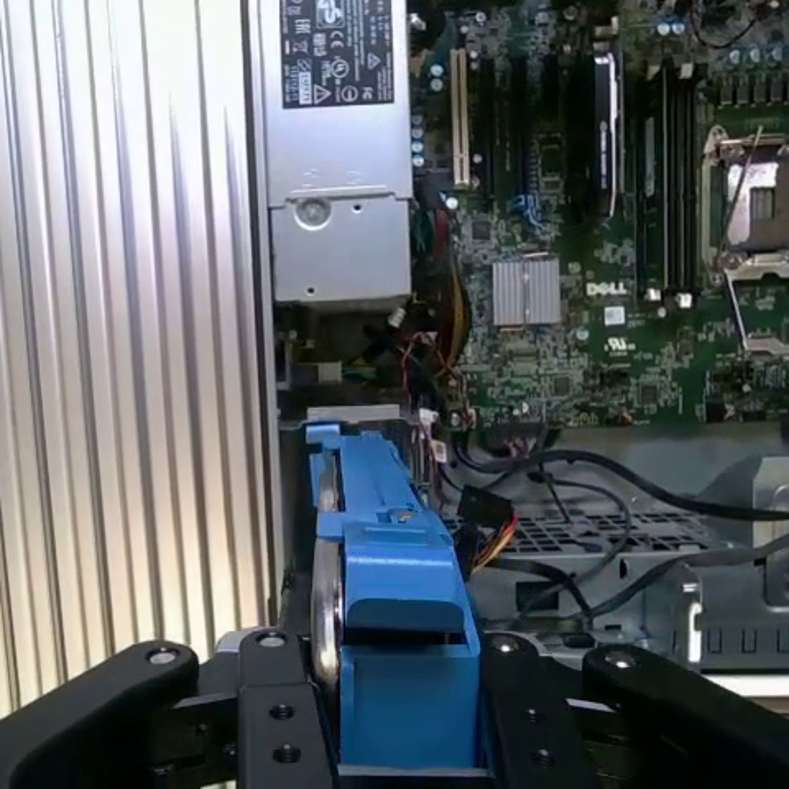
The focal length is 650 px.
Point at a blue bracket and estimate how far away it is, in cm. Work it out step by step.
Position in the image: (411, 640)
Edges: (346, 601), (463, 587)
Apparent span = √((463 - 346)² + (601 - 587)²) = 118 px
Real span ≈ 1.9 cm
Depth = focal length × real span / apparent span = 650 × 1.9 / 118 = 10.5 cm
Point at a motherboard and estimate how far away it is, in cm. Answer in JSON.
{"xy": [561, 181], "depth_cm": 43.0}
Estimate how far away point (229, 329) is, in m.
0.477
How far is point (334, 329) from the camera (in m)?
0.401
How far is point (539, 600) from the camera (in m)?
0.368
